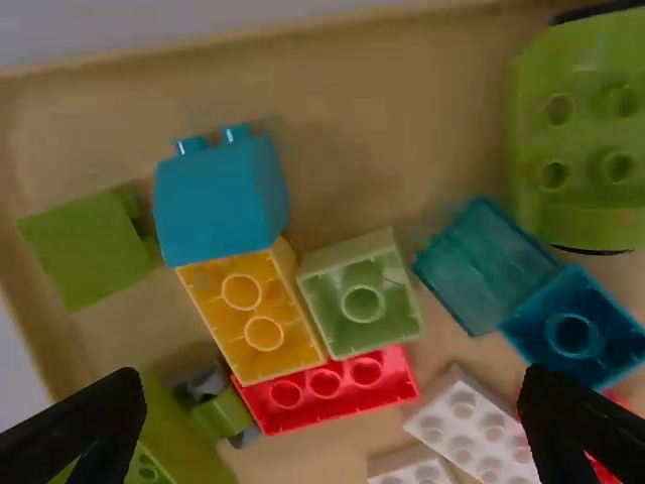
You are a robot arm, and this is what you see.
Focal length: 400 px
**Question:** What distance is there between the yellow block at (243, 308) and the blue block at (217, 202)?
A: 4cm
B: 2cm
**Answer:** A

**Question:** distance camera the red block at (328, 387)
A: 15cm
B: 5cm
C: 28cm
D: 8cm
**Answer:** A

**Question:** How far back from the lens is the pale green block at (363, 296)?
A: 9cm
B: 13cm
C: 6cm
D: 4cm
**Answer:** B

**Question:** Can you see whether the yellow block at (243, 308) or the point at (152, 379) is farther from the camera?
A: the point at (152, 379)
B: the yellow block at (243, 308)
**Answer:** A

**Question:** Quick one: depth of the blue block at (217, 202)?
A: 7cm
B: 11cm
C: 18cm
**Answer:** B

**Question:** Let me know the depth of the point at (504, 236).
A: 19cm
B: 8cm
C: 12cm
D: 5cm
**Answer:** C

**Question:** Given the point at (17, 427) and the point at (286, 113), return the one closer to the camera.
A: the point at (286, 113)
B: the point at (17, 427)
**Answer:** B

